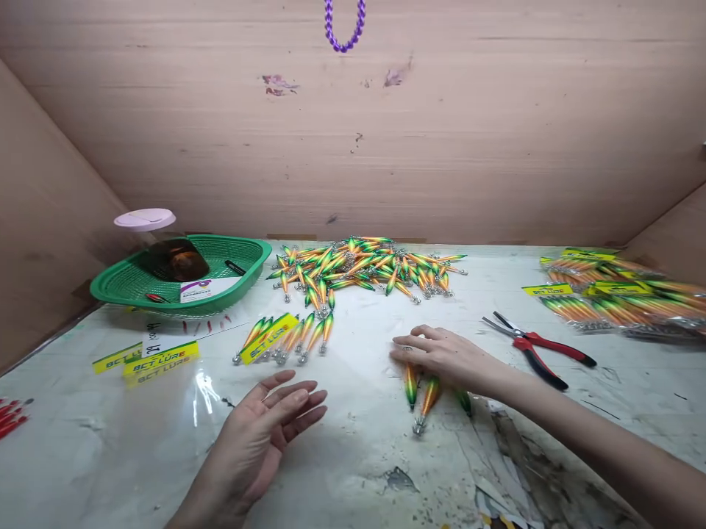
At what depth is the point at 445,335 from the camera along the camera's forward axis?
0.32m

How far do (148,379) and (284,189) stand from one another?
1.559 feet

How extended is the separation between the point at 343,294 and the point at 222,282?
258 mm

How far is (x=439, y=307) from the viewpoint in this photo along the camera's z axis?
0.47 meters

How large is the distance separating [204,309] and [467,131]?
1.952ft

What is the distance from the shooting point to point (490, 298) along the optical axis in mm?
499

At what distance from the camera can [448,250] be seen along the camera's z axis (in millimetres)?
607

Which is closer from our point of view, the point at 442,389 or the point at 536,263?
the point at 442,389

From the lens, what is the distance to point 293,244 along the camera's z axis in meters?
0.59

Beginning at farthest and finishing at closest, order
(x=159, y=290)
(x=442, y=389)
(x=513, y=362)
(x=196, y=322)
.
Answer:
(x=159, y=290)
(x=196, y=322)
(x=513, y=362)
(x=442, y=389)

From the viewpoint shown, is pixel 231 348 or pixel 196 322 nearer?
pixel 231 348

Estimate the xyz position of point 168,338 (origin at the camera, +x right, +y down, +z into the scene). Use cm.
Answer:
(-31.8, 16.9, 38.9)

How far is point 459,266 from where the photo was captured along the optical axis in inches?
22.74

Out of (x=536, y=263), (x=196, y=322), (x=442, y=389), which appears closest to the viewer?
(x=442, y=389)

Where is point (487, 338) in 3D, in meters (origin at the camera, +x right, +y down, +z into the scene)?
(0.233, 0.170, 0.406)

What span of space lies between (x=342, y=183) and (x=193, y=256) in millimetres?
386

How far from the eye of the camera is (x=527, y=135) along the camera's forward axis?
0.39 m

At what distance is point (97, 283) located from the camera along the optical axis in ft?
1.31

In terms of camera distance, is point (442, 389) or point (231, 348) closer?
point (442, 389)

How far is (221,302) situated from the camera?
1.337 ft

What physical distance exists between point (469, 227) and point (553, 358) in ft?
1.19

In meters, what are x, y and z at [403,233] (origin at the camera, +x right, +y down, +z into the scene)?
(0.122, -0.099, 0.565)

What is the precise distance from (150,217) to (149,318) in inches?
9.89
